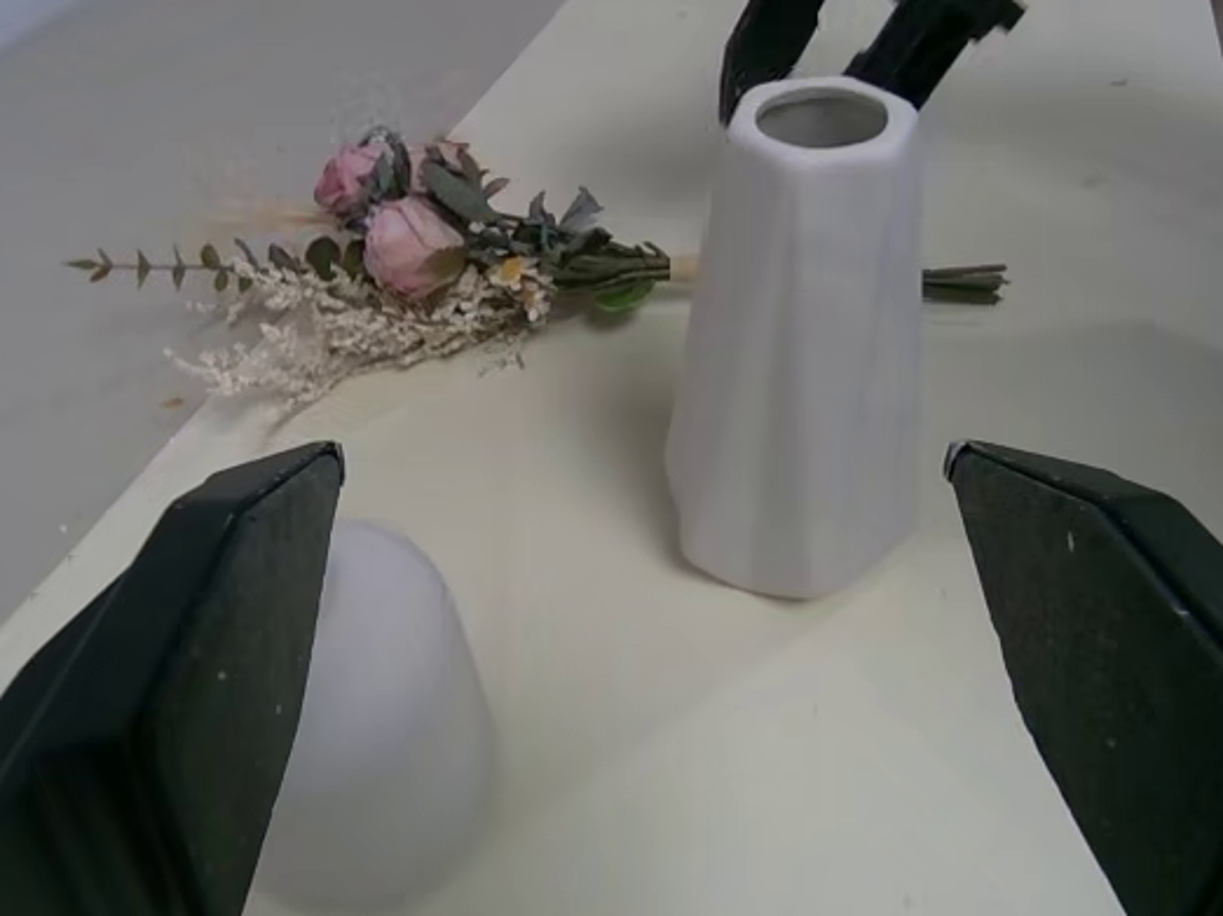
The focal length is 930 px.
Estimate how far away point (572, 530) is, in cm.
30.1
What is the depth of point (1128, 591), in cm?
7.2
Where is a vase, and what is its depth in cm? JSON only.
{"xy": [797, 404], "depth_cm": 23.5}
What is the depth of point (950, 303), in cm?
36.1
